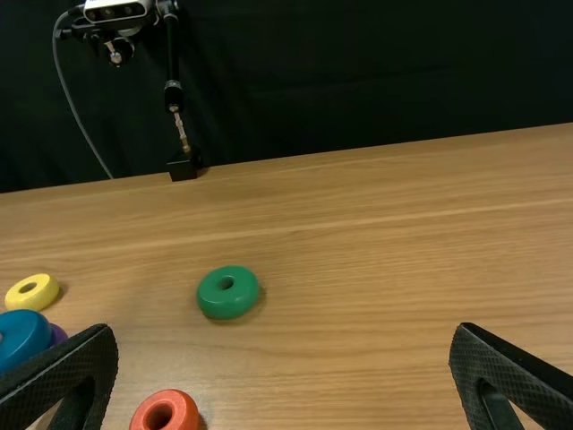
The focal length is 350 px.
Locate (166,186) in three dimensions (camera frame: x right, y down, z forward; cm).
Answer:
(-19.3, -5.1, 58.8)

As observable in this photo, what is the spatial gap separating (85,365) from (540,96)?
800 mm

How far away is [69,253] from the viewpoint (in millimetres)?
452

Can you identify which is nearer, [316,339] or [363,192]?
[316,339]

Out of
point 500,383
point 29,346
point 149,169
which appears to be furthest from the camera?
point 149,169

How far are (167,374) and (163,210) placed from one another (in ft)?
0.95

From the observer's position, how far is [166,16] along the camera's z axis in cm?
60.4

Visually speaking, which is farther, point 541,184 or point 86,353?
point 541,184

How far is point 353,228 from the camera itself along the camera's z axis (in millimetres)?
401

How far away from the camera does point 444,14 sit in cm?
57.7

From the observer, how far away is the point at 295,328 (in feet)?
0.95

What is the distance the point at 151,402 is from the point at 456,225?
1.093 ft

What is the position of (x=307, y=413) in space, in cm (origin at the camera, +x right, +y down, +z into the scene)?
(1.8, 13.0, 22.9)

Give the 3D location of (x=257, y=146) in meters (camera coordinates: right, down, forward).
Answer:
(-0.049, -0.146, 0.724)

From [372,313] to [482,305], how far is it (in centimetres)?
8.8

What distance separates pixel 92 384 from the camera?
85 millimetres

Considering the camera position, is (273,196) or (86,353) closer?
(86,353)

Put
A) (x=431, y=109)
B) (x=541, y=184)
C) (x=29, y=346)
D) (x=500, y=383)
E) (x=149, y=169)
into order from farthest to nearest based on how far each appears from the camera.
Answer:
(x=149, y=169) → (x=431, y=109) → (x=541, y=184) → (x=29, y=346) → (x=500, y=383)

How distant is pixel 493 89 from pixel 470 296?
50.8 centimetres

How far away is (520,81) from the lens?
2.032 ft

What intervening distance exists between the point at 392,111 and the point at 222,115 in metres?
0.33

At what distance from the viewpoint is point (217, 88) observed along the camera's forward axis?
66.9 centimetres

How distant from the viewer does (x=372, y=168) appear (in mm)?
527
